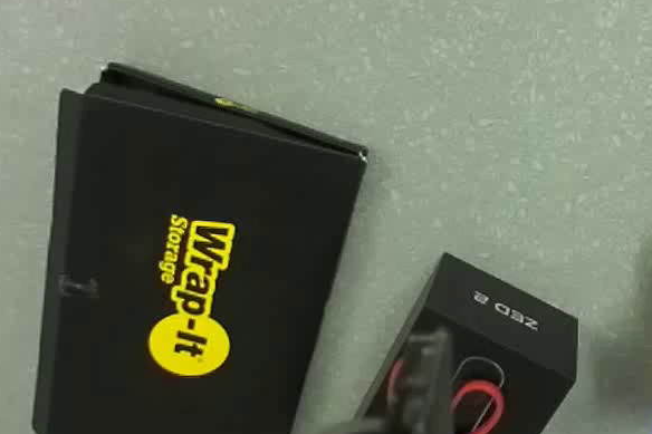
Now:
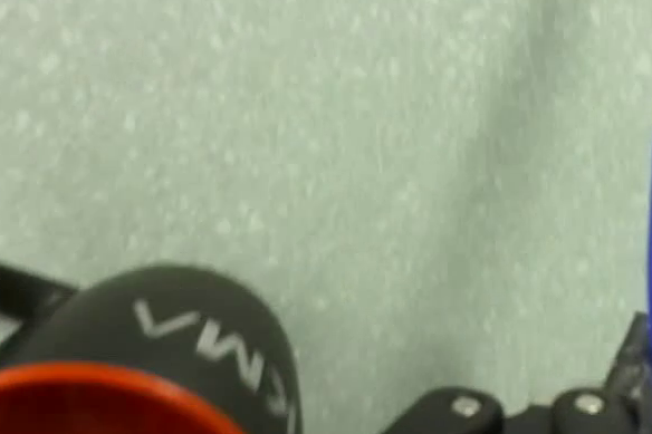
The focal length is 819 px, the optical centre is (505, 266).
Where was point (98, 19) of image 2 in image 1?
out of view
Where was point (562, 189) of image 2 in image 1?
out of view
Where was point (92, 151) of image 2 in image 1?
out of view
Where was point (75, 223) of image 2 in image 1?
out of view
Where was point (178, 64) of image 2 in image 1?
out of view
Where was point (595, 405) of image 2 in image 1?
on the gripper
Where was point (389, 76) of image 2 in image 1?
out of view
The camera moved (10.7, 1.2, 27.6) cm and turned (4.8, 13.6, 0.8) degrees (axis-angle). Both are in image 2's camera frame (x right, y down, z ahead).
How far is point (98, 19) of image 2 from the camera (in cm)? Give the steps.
Same point in image 1: out of view, so can't triangulate
Estimated depth ≈ 22.7 cm
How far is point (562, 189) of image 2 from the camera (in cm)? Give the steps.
Same point in image 1: out of view, so can't triangulate
Estimated depth ≈ 26.0 cm
